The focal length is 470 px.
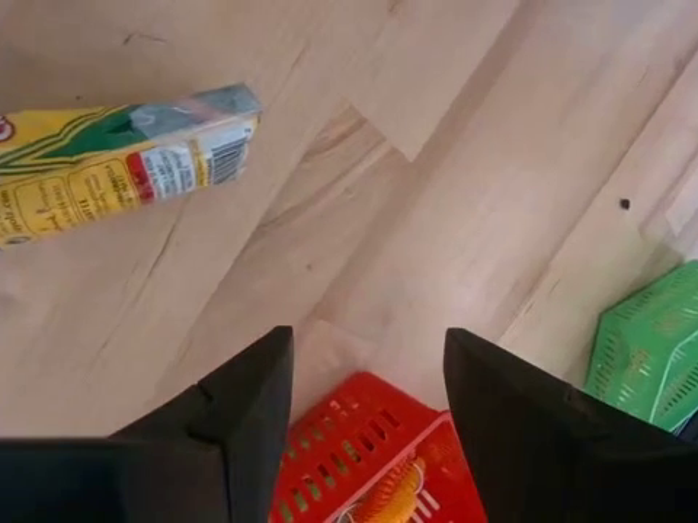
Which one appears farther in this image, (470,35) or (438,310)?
(438,310)

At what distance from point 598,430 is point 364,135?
14.6 centimetres

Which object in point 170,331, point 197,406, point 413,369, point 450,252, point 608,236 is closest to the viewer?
point 197,406

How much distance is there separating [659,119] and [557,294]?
0.125 m

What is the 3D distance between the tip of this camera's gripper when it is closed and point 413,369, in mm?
162

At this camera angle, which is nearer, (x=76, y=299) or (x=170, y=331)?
(x=76, y=299)

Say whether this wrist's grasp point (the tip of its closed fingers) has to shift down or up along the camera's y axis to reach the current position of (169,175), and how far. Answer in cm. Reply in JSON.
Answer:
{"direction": "up", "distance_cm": 4.2}

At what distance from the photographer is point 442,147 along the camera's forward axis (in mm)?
211

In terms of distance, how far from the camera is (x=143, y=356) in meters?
0.172

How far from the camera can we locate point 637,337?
0.332m

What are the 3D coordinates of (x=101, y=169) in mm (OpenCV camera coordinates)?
(-61, -23, 114)

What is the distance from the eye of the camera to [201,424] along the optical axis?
0.061 meters

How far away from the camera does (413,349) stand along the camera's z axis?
0.842 ft

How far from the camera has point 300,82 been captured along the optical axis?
0.164 meters

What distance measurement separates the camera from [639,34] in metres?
0.254

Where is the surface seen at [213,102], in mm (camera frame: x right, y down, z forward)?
(-36, -42, 123)

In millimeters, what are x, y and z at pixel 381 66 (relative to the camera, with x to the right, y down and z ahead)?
(12, -74, 179)

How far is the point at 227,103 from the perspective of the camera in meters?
0.124

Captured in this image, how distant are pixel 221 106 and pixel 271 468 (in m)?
0.090

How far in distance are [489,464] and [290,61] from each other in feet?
0.446

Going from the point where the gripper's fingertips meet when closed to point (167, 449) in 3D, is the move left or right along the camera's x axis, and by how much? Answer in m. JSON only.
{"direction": "left", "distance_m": 0.023}

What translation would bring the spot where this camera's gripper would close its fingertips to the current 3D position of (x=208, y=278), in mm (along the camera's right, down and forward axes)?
(-60, -13, 65)

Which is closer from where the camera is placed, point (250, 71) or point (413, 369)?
point (250, 71)

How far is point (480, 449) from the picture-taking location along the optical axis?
0.087m

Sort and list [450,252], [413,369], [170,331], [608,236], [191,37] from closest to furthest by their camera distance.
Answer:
[191,37] → [170,331] → [450,252] → [413,369] → [608,236]

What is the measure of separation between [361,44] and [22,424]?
179mm

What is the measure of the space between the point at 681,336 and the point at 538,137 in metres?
0.182
